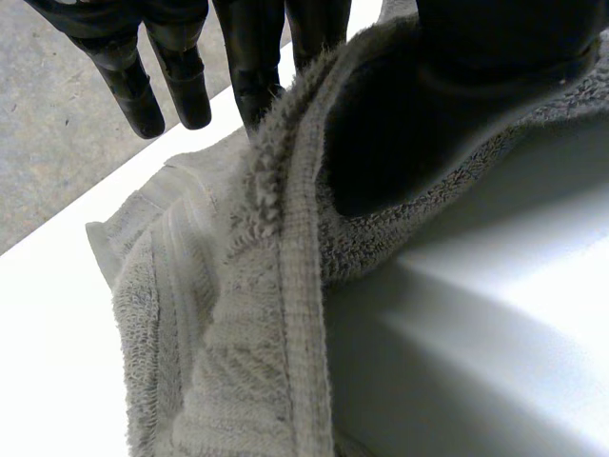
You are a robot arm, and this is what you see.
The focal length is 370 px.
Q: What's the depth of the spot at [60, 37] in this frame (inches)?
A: 21.7 inches
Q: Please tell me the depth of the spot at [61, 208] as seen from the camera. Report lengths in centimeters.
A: 60.9 centimeters
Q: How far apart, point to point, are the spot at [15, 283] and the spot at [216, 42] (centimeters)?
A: 50.2 centimeters
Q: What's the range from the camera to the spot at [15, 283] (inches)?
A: 16.9 inches
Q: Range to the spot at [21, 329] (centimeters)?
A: 33.7 centimeters
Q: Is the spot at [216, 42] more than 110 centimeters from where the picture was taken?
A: No
